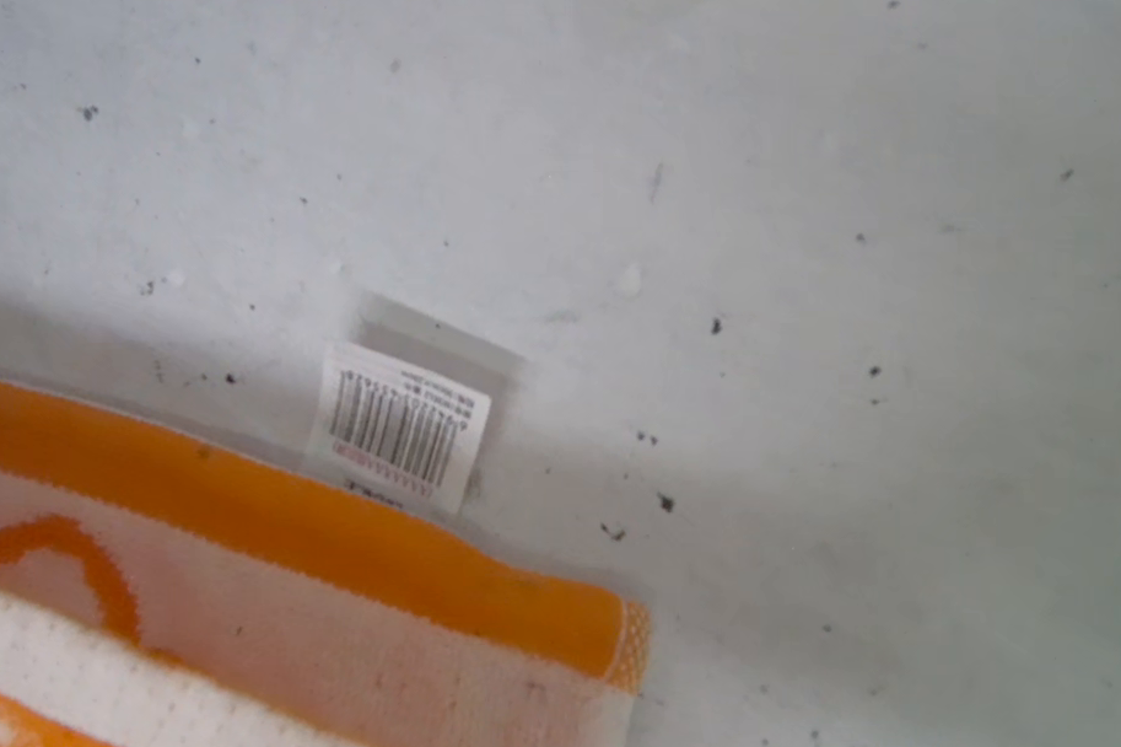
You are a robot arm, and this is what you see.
Prompt: open gripper how much for the barcode tag in inches? No need to be exact. Don't use digits.
Response: one inch

